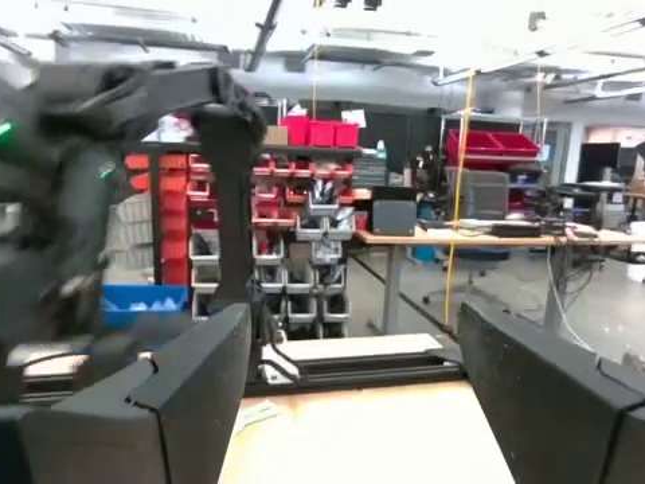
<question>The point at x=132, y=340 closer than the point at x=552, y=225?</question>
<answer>Yep</answer>
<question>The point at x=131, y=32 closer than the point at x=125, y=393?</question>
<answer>Nope</answer>
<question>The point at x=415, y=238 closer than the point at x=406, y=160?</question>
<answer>Yep</answer>
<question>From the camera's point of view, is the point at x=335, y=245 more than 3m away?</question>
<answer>Nope</answer>
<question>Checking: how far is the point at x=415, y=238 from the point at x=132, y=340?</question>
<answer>2.19m</answer>
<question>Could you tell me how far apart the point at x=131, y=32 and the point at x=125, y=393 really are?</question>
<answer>5.78m</answer>
